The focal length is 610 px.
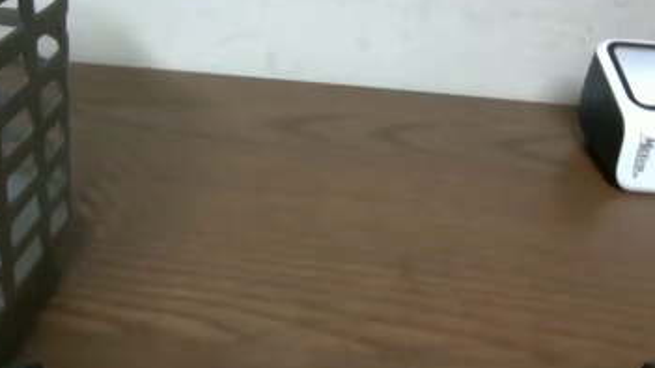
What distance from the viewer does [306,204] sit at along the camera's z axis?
0.432 m

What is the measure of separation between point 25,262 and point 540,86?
1.629 ft

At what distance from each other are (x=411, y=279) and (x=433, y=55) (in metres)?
0.291

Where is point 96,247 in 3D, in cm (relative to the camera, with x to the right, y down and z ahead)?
(-14.3, 3.9, 37.6)

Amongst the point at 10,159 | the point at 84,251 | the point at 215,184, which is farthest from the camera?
the point at 215,184

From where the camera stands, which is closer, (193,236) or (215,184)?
(193,236)

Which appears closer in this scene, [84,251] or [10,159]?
[10,159]

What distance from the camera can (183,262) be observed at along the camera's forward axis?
14.56 inches

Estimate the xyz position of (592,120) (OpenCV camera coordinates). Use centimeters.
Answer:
(23.1, -5.5, 52.3)

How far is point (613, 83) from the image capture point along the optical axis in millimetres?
476

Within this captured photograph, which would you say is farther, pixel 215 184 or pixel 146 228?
pixel 215 184

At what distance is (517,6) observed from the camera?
0.566m

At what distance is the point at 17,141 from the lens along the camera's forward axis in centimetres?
25.8

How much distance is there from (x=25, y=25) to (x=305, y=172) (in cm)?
24.8

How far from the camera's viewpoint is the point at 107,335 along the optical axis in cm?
31.8

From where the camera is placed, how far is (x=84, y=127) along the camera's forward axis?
1.635 ft

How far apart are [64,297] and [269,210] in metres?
0.143

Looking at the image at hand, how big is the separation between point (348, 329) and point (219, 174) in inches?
6.91

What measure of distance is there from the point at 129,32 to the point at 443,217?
1.164 feet

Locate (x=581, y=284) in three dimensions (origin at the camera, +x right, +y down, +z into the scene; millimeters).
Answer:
(160, 64, 381)

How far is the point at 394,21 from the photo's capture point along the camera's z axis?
57.5 cm

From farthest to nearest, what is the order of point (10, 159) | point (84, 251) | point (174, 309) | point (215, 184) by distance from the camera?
1. point (215, 184)
2. point (84, 251)
3. point (174, 309)
4. point (10, 159)

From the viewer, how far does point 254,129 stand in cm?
51.6
